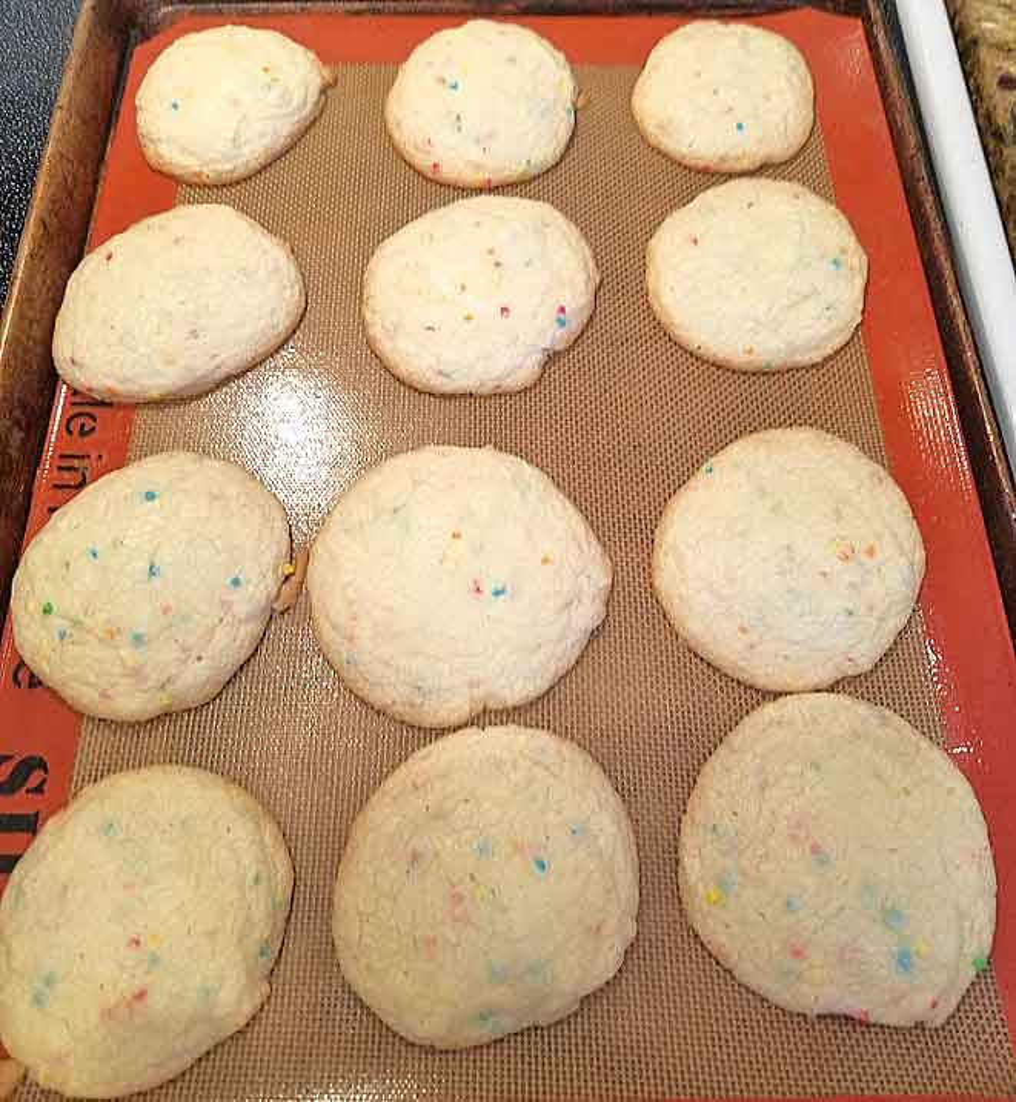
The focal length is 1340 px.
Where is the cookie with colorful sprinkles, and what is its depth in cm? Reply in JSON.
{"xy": [840, 863], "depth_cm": 30.0}
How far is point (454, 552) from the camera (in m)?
0.325
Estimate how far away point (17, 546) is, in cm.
34.2
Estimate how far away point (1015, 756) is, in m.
0.316
